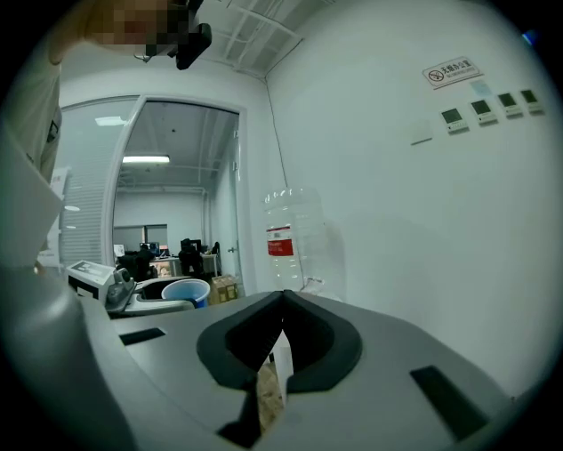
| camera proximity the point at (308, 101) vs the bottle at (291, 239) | the bottle at (291, 239) |
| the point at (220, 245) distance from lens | 12 ft |
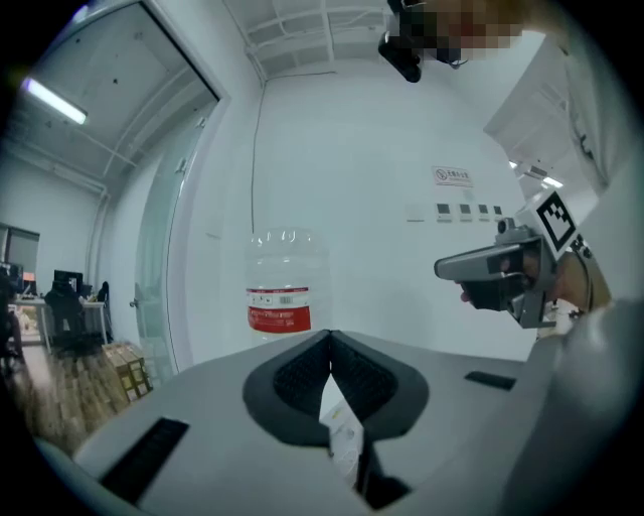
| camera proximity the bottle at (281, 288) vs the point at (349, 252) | the bottle at (281, 288) |
